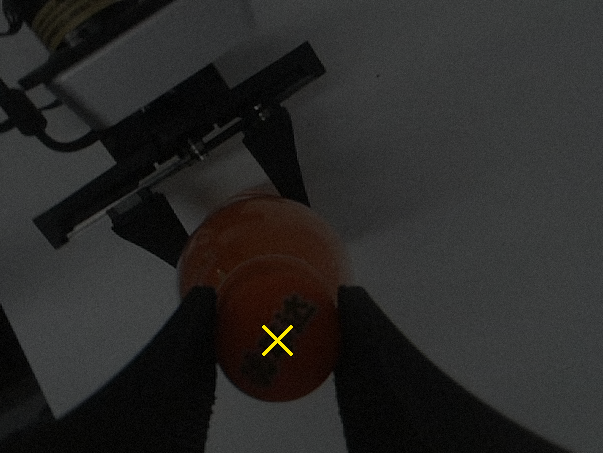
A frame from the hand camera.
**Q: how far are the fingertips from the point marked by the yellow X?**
approx. 0.7 in

